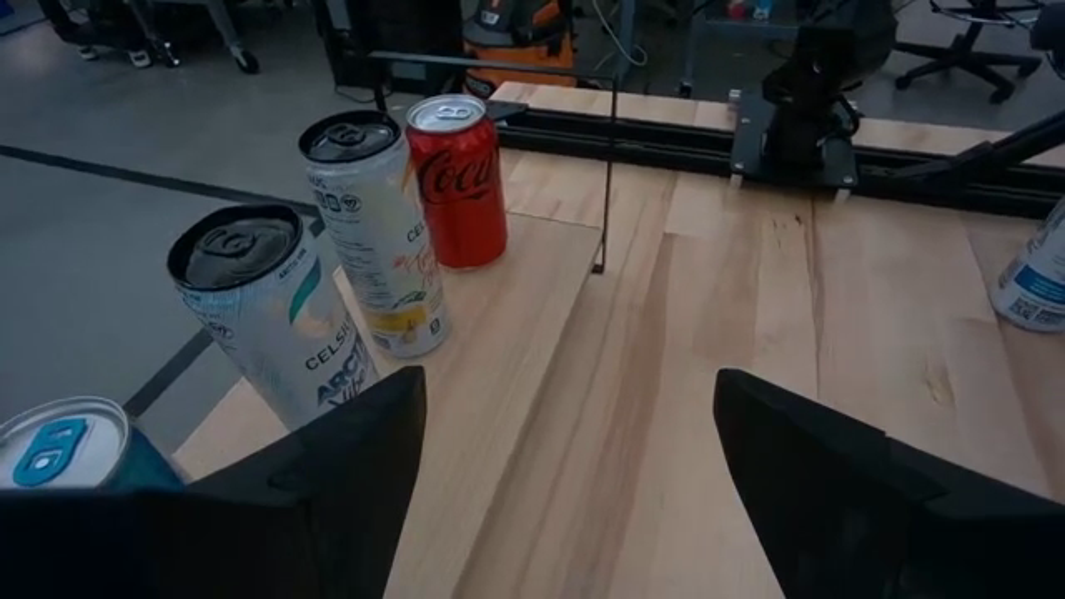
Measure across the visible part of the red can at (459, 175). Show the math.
Real span ≈ 12.9 cm
Opposite edges: (443, 95), (479, 266)
Span in pixels = √((479 − 443)² + (266 − 95)²) = 175 px
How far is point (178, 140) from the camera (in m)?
2.664
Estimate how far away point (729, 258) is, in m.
0.505
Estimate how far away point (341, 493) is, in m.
0.066
